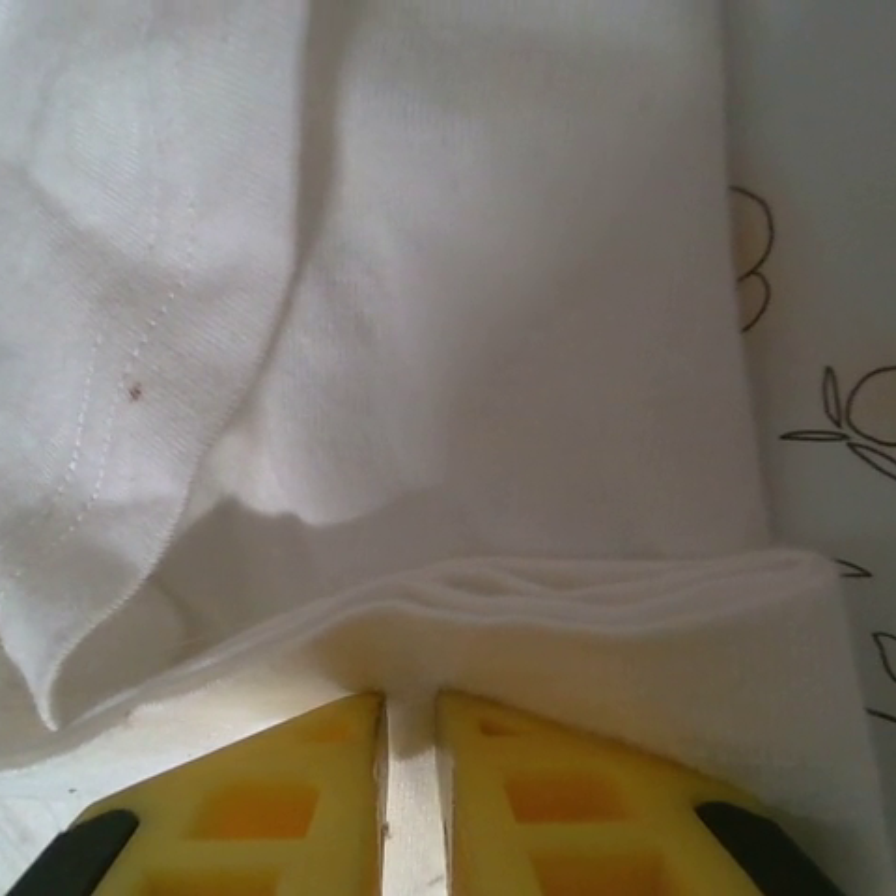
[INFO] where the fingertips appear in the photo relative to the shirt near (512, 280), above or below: below
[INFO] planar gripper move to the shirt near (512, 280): right: 0 inches, up: 2 inches
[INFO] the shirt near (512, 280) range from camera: 3 inches
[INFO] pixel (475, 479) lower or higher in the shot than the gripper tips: higher
